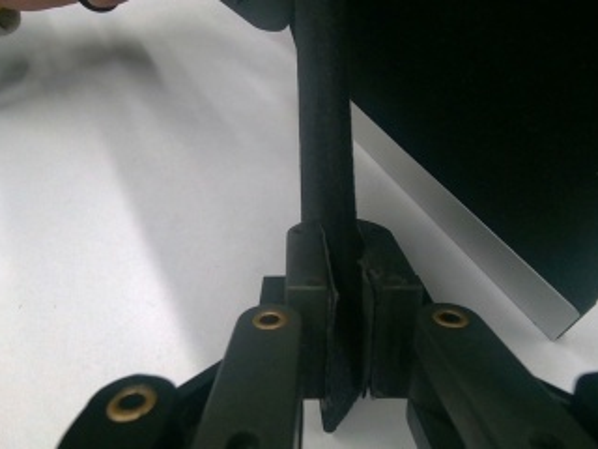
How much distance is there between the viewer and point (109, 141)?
0.209 metres

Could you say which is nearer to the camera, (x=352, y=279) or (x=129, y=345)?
(x=352, y=279)

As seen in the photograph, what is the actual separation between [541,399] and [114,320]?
0.140 m

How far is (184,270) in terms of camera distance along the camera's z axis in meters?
0.160

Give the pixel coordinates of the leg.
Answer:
(324, 120)

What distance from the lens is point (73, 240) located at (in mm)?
175

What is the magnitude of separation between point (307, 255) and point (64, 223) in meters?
0.143

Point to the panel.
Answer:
[541, 113]

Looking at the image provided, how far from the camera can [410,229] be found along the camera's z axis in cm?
15.9

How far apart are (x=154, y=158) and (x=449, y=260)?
14.3 cm

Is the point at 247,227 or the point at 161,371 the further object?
the point at 247,227

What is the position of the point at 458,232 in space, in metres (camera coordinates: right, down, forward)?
(0.058, 0.003, 0.147)

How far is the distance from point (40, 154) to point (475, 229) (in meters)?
0.210

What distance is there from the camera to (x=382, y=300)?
3.04 inches

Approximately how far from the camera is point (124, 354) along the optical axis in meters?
0.143

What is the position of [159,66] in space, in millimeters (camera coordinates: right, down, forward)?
(-83, -94, 242)

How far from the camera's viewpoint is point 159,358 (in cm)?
14.1

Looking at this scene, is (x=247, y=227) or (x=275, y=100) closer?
(x=247, y=227)

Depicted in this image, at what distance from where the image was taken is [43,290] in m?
0.162
